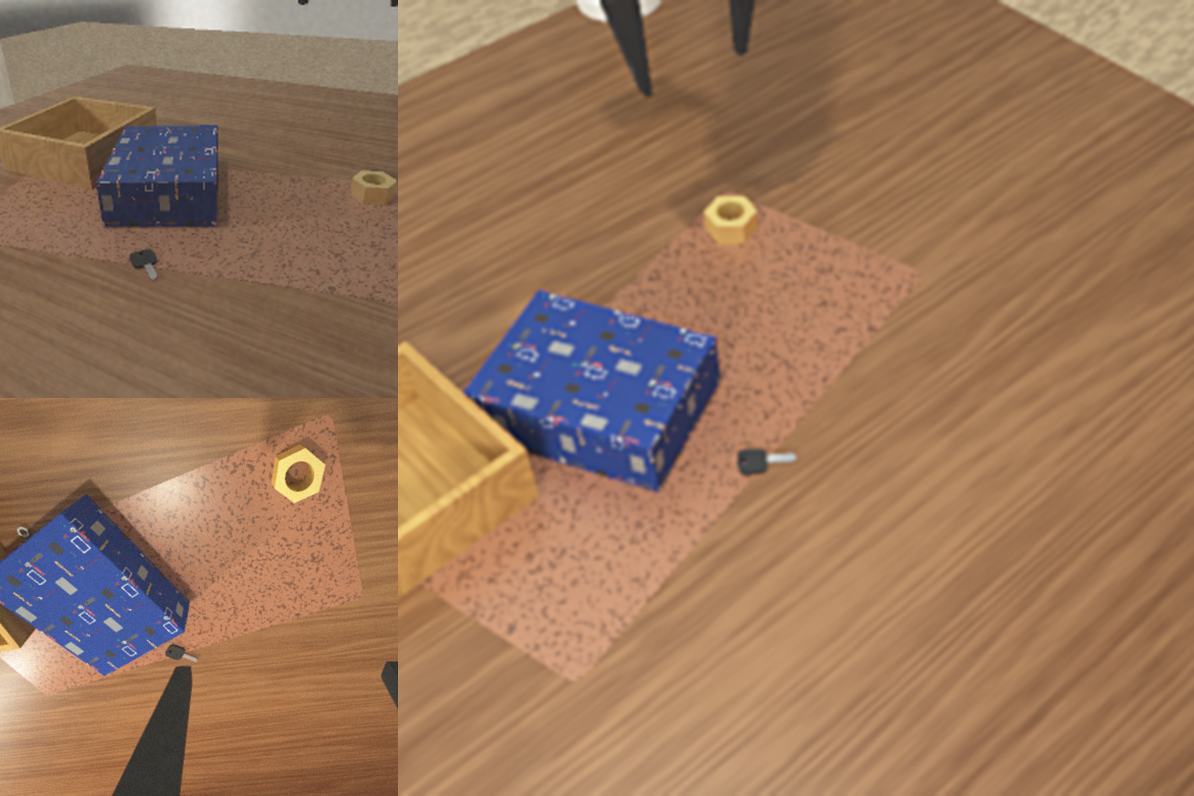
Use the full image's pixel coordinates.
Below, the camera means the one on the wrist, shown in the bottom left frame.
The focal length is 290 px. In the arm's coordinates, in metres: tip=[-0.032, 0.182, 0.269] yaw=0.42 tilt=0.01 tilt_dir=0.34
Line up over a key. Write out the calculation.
Key: at (178, 653)
Going straight down, the gripper lands at: (248, 507)
Offset right in the image ≈ -0.085 m
Offset up in the image ≈ -0.190 m
Image right, in the arm's axes = (cos(yaw), sin(yaw)) = (cos(0.42), sin(0.42)) = (0.913, 0.408)
Image up, in the arm's axes = (-sin(yaw), cos(yaw)) = (-0.408, 0.913)
Move = offset right × image right + offset up × image up = -0.085 × (0.913, 0.408) + (-0.190) × (-0.408, 0.913) = (0.000, -0.208) m
Target = tip + move = (-0.032, 0.182) + (0.000, -0.208) = (-0.032, -0.026) m
Length of the move = √(0.000² + (-0.208)²) = 0.208 m
Lined up already (within 0.02 m)? 0.208 ≥ 0.02, so no
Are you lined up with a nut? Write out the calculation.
Nut: at (309, 479)
Going straight down, the gripper lands at: (248, 507)
Offset right in the image ≈ 0.052 m
Offset up in the image ≈ 0.027 m
Image right, in the arm's axes = (cos(yaw), sin(yaw)) = (cos(0.42), sin(0.42)) = (0.913, 0.408)
Image up, in the arm's axes = (-sin(yaw), cos(yaw)) = (-0.408, 0.913)
Move = offset right × image right + offset up × image up = 0.052 × (0.913, 0.408) + 0.027 × (-0.408, 0.913) = (0.036, 0.046) m
Target = tip + move = (-0.032, 0.182) + (0.036, 0.046) = (0.004, 0.228) m
Length of the move = √(0.036² + 0.046²) = 0.058 m
Lined up (within 0.02 m)? 0.058 ≥ 0.02, so no
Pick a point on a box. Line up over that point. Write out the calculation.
Box: at (89, 589)
Going straight down, the gripper lands at: (248, 507)
Offset right in the image ≈ -0.145 m
Offset up in the image ≈ -0.055 m
Image right, in the arm's axes = (cos(yaw), sin(yaw)) = (cos(0.42), sin(0.42)) = (0.913, 0.408)
Image up, in the arm's axes = (-sin(yaw), cos(yaw)) = (-0.408, 0.913)
Move = offset right × image right + offset up × image up = -0.145 × (0.913, 0.408) + (-0.055) × (-0.408, 0.913) = (-0.110, -0.109) m
Target = tip + move = (-0.032, 0.182) + (-0.110, -0.109) = (-0.142, 0.073) m
Length of the move = √((-0.110)² + (-0.109)²) = 0.155 m
Lined up already (within 0.02 m)? 0.155 ≥ 0.02, so no
